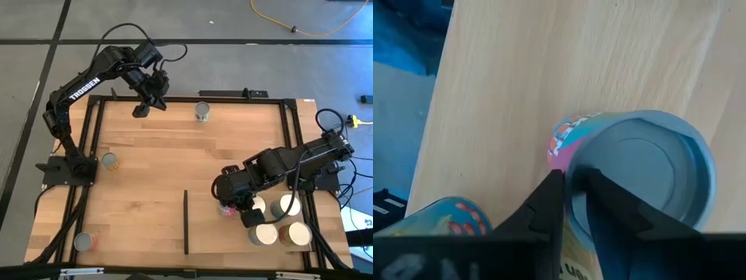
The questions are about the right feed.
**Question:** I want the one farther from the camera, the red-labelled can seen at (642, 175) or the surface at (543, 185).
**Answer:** The red-labelled can seen at (642, 175).

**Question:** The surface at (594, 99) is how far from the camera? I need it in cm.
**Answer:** ~19.0cm.

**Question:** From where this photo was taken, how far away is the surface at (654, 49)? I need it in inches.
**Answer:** ~7.1in.

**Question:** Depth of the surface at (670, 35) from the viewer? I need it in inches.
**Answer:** ~7.1in.

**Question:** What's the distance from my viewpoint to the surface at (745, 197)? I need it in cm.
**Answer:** ~31.9cm.

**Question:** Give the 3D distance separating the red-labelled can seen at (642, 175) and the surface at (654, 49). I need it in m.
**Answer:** ~0.107m.

